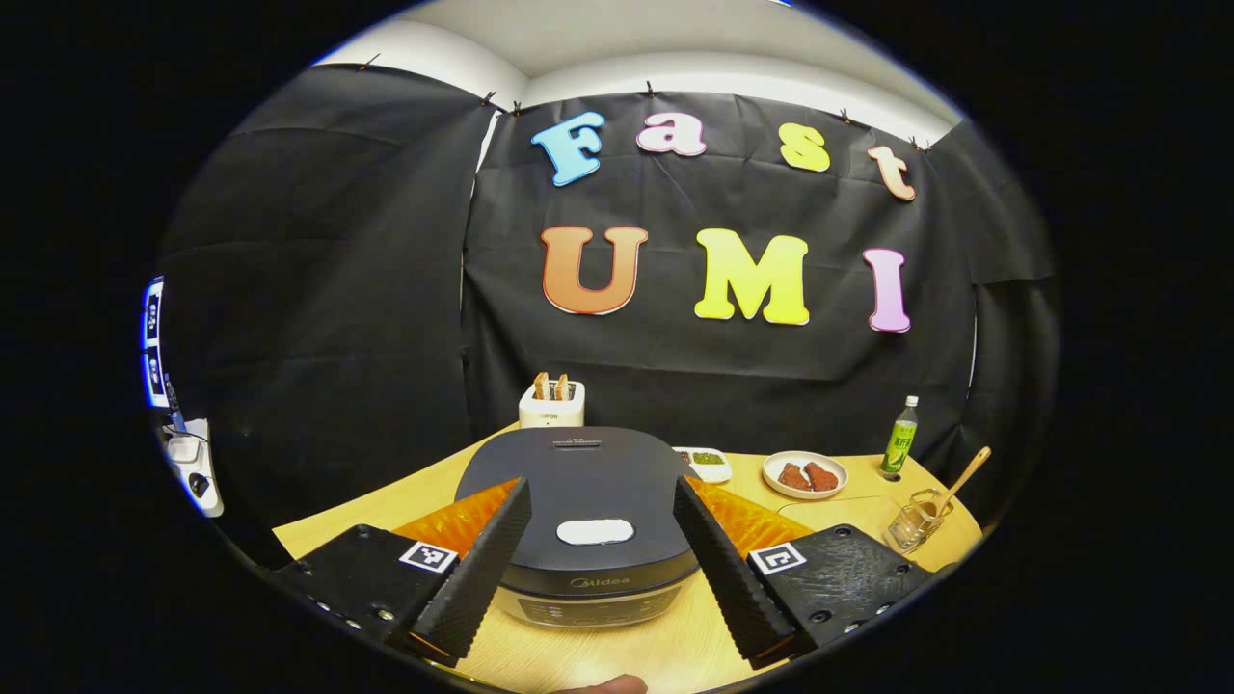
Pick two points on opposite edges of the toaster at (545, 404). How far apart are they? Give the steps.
Physical size ≈ 13.0 cm
Edges: (519, 405), (583, 403)
Size in the image = √((583 − 519)² + (405 − 403)²) = 64 px
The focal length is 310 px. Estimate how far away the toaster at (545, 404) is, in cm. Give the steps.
Distance = focal length × physical size / size in the image = 310 × 13.0 / 64 = 63.0 cm
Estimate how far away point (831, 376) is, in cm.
79.4
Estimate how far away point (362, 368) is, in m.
0.681
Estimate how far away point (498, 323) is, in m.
0.926
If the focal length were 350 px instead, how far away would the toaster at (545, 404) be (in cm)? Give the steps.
Distance = focal length × physical size / size in the image = 350 × 13.0 / 64 = 71.1 cm
